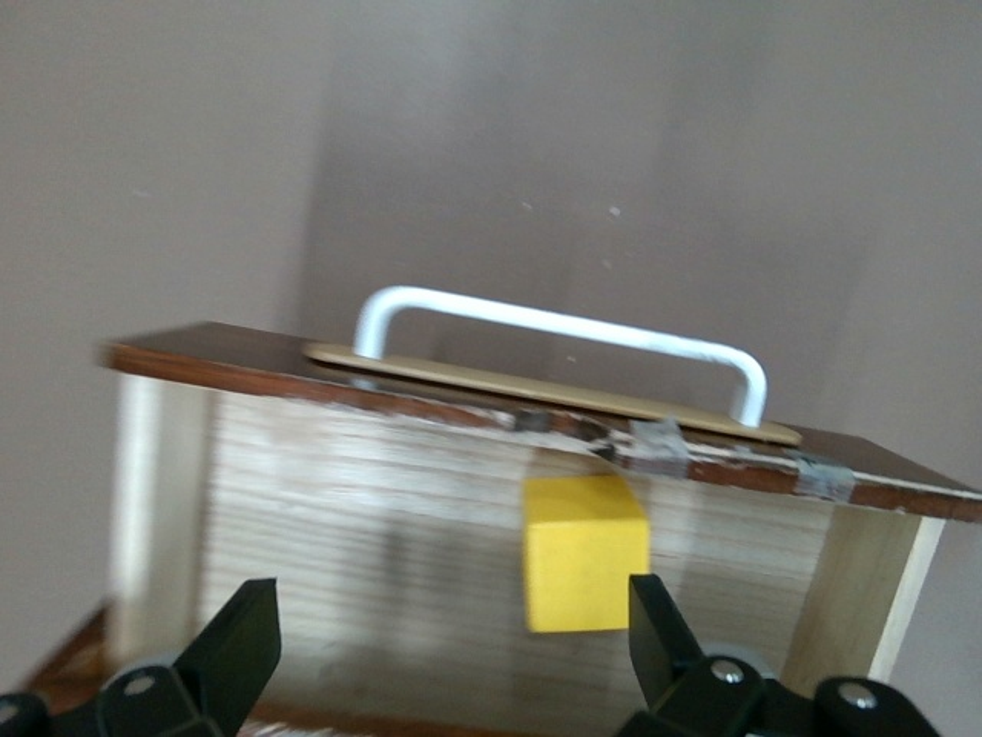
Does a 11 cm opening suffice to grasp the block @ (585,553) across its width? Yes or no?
Yes.
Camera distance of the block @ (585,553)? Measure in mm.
That's 228 mm.
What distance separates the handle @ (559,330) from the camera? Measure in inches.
The handle @ (559,330) sits about 9.0 in away.
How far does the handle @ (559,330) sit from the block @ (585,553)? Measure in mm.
86 mm
